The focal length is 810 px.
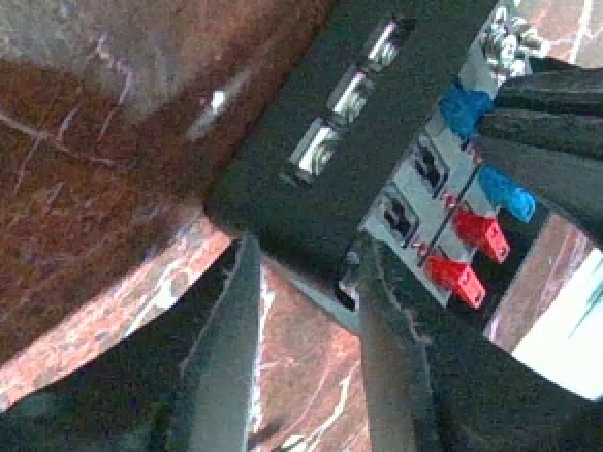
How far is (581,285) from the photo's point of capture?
39.3 cm

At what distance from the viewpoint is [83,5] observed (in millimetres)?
117

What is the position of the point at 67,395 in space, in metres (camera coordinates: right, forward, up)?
(-0.022, 0.079, -0.016)

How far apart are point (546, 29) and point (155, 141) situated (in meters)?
0.154

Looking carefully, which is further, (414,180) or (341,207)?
(414,180)

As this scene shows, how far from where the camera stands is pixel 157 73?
13.3cm

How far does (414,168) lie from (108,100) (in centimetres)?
6.5

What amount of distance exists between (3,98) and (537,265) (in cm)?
25.5

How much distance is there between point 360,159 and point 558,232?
0.686 feet

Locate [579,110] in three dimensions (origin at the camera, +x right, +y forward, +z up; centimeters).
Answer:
(4.9, 13.9, 2.0)

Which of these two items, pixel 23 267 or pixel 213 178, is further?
pixel 213 178

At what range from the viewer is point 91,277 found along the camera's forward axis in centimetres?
14.1

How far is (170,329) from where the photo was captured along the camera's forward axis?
0.320 feet

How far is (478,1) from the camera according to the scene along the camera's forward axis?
149mm

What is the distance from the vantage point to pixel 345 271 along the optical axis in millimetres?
144

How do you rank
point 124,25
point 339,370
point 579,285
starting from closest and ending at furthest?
point 124,25 < point 339,370 < point 579,285

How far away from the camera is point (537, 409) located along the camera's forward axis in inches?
3.02

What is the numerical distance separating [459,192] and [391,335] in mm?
88

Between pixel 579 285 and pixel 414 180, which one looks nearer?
pixel 414 180

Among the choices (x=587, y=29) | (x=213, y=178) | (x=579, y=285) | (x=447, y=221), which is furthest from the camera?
(x=579, y=285)

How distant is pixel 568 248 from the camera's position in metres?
0.349

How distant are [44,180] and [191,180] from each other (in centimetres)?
3.2

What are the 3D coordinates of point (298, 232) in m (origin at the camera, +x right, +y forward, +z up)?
(0.000, 0.143, -0.001)
